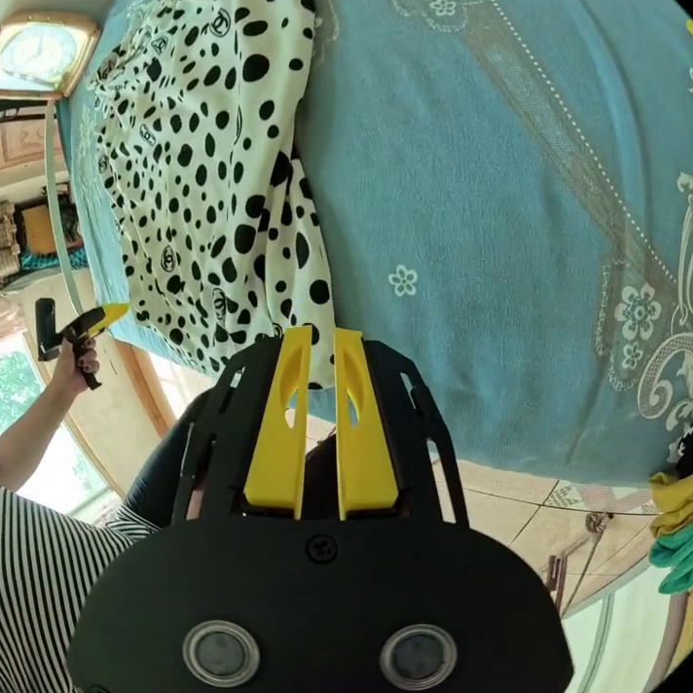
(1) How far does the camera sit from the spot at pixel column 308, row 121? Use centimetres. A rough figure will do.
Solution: 18cm
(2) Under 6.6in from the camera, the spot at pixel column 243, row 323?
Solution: nope
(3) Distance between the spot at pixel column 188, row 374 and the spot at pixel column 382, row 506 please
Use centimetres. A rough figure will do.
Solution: 245cm
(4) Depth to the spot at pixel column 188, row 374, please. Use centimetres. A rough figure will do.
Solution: 209cm
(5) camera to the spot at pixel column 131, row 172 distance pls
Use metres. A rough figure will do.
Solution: 0.33m
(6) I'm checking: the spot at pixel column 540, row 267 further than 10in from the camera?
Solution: nope
